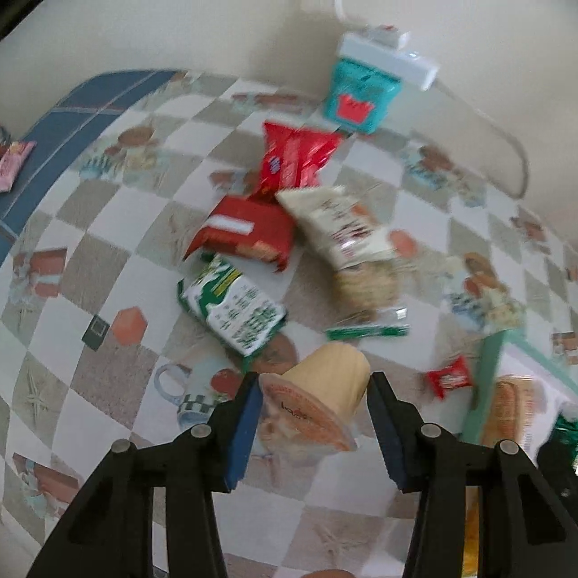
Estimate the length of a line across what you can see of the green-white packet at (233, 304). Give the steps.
True span ≈ 4.1 cm
Endpoints: (210, 328), (254, 284)
Span in pixels = √((254 - 210)² + (328 - 284)²) = 62 px
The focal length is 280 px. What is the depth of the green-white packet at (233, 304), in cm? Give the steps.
Depth = focal length × true span / span in pixels = 280 × 4.1 / 62 = 18.5 cm
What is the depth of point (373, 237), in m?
0.19
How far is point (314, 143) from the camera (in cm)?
20.1
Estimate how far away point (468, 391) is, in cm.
21.2
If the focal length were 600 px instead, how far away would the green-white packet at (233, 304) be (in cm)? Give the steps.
Depth = focal length × true span / span in pixels = 600 × 4.1 / 62 = 39.7 cm
